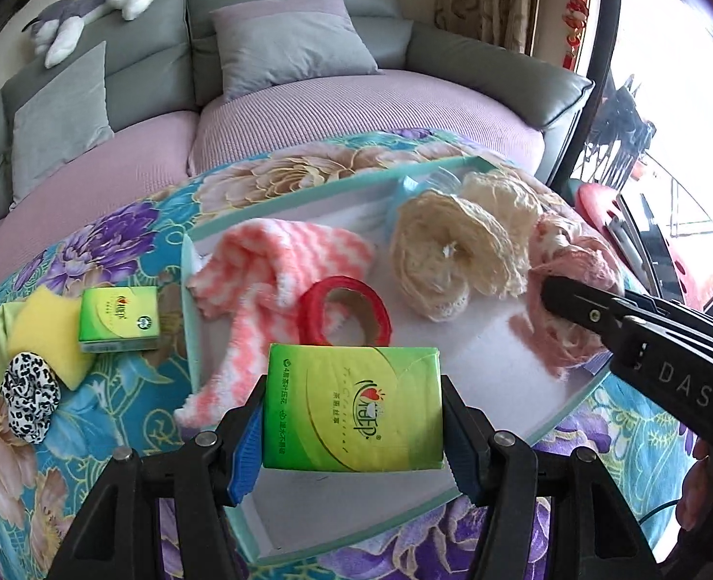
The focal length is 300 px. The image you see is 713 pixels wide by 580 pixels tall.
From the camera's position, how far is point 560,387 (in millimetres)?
155

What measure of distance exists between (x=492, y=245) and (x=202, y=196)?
0.29 meters

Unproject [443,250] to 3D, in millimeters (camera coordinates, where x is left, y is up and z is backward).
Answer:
(-52, 24, -173)

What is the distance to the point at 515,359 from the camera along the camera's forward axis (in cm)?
16.9

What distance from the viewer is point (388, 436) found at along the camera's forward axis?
90 mm

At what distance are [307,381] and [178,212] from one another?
26.8 centimetres

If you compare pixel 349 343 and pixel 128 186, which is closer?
pixel 349 343

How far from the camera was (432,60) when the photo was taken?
2.437ft

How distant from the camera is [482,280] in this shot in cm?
16.9

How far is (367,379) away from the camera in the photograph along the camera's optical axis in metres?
0.10

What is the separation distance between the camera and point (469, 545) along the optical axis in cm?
10.7

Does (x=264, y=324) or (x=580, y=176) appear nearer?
(x=264, y=324)

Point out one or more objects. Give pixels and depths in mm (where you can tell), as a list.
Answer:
- black-and-white leopard-print scrunchie (30, 398)
- green-and-yellow soft tissue pack (353, 408): 94 mm
- cardboard core (346, 310): 183 mm
- yellow sponge (46, 330)

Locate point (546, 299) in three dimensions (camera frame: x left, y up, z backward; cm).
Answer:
(-9.0, -0.3, -12.1)

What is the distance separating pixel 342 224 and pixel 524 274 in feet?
0.48

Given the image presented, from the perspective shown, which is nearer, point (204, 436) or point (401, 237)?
point (204, 436)

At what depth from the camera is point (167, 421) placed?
0.15 meters

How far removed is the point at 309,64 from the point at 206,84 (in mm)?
341
